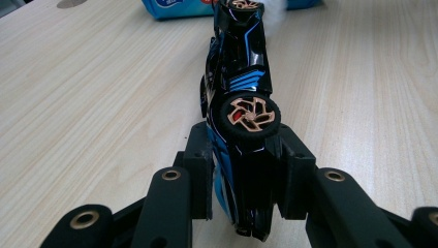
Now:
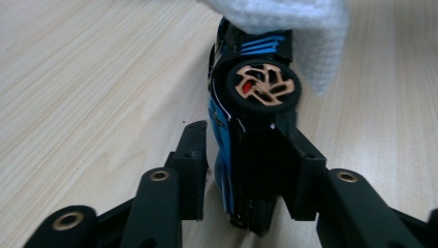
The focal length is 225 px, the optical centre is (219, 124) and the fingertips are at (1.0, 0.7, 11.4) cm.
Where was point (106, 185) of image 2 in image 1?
[118, 195]
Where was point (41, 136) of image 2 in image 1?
[59, 153]
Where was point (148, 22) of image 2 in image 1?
[153, 48]
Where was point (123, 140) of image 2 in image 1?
[132, 154]
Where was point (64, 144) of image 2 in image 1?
[80, 159]
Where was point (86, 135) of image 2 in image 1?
[99, 151]
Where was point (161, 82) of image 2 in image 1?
[165, 102]
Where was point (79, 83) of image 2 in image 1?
[92, 104]
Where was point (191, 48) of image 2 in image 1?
[192, 71]
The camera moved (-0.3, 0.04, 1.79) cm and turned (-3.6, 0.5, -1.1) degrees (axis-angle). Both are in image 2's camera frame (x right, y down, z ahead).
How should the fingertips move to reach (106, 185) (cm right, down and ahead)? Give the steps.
Same point in image 1: (118, 195)
Lens distortion: small
Without the rotation = (118, 195) rotated by (3.6, -0.5, 1.1) degrees = (116, 178)
Shift in x = 116 − 106 = 10 px
Pixels from centre = 116 − 219 = -103 px
Depth = (focal length × move right − pixels from centre × move ahead) ÷ shift = (225 × (-0.3) − (-103) × 1.79) ÷ 10 = (-67.5 − (-184.37)) ÷ 10 = 116.87 ÷ 10 = 11.7 cm
Right of the camera = (x − centre x) × depth ÷ focal length = (106 − 219) × 11.7 ÷ 225 = -5.9 cm
Down from the camera = (y − centre y) × depth ÷ focal length = (185 − 124) × 11.7 ÷ 225 = 3.2 cm
Offset = (right, down, depth) − fingertips = (-5.9, 3.2, 11.7) − (1.0, 0.7, 11.4) = (-6.9, 2.5, 0.3) cm
If I closed now, would that point be between the fingertips? no
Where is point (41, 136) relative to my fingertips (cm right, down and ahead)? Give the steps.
Same point in image 1: (59, 153)
Lens distortion: small
Without the rotation = (59, 153) rotated by (3.6, -0.5, 1.1) degrees = (57, 136)
Shift in x = 57 − 41 = 16 px
Pixels from centre = 57 − 219 = -162 px
Depth = (focal length × move right − pixels from centre × move ahead) ÷ shift = (225 × (-0.3) − (-162) × 1.79) ÷ 16 = (-67.5 − (-289.98)) ÷ 16 = 222.48 ÷ 16 = 13.9 cm
Right of the camera = (x − centre x) × depth ÷ focal length = (41 − 219) × 13.9 ÷ 225 = -11.0 cm
Down from the camera = (y − centre y) × depth ÷ focal length = (136 − 124) × 13.9 ÷ 225 = 0.7 cm
Offset = (right, down, depth) − fingertips = (-11.0, 0.7, 13.9) − (1.0, 0.7, 11.4) = (-12.0, 0.0, 2.5) cm
If I closed now, would that point be between the fingertips? no
